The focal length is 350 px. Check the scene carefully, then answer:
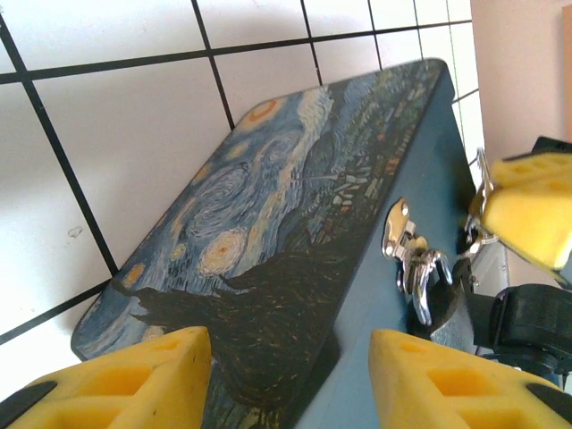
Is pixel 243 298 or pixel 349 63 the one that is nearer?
pixel 243 298

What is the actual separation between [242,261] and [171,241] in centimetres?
5.6

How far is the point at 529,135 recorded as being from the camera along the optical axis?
1.908ft

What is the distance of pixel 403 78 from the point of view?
156 millimetres

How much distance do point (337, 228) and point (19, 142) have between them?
14.0 cm

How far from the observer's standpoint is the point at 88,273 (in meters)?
0.17

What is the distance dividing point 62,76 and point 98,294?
0.341ft

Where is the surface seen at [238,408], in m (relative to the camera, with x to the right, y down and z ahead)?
(-0.012, 0.049, 0.090)

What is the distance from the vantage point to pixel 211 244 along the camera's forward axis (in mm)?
148

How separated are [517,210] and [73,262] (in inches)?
7.86

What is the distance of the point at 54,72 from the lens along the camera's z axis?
6.21 inches

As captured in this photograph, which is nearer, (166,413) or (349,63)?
(166,413)

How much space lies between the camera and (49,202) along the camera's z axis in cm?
15.8

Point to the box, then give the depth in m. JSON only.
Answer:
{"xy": [268, 223], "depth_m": 0.137}

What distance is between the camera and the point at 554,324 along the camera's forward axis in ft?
1.15

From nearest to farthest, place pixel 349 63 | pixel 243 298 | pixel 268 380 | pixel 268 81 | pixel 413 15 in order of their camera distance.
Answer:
pixel 268 380
pixel 243 298
pixel 268 81
pixel 349 63
pixel 413 15

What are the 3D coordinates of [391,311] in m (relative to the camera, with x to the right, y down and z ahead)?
(0.035, 0.031, 0.117)

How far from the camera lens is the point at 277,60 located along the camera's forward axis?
0.25m
